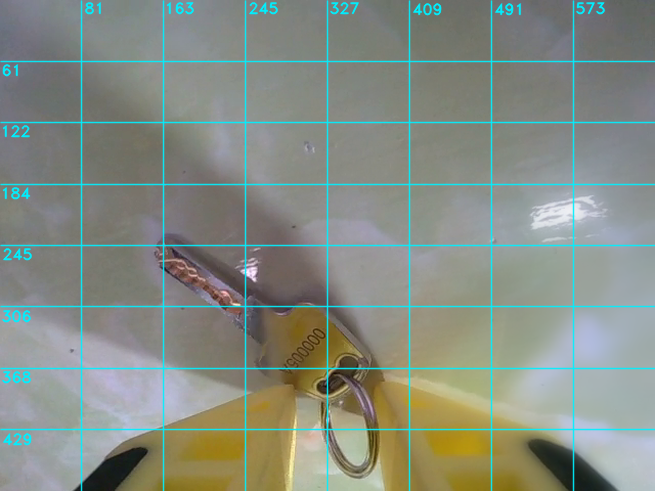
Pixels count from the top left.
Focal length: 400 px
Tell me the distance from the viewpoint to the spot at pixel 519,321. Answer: 0.078 m.
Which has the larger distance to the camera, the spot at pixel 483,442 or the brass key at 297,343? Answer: The brass key at 297,343.
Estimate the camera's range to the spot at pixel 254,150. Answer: 0.074 m.
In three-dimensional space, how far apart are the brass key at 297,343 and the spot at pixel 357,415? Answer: 0.025 m.
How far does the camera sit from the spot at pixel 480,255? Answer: 0.074 m.
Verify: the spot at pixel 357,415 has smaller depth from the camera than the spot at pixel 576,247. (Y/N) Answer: N.
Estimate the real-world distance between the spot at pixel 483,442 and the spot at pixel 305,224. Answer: 0.050 m.
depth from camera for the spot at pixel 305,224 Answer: 0.078 m.
